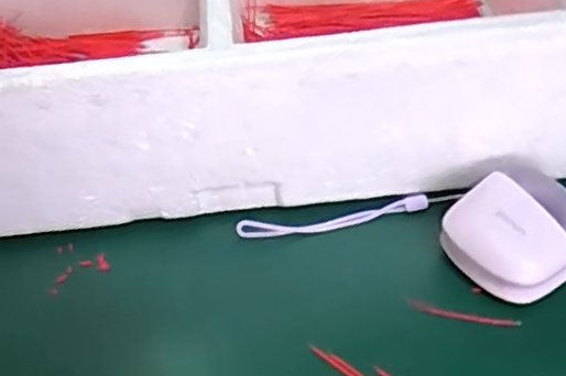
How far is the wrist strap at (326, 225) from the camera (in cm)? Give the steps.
Opposite edges: (235, 233), (428, 205)
Physical span: about 10.2 cm
Span in pixels = sqrt((428 - 235)^2 + (233 - 205)^2) = 195 px
Focal length: about 710 px
Distance = focal length * physical span / span in pixels = 710 * 10.2 / 195 = 37.1 cm
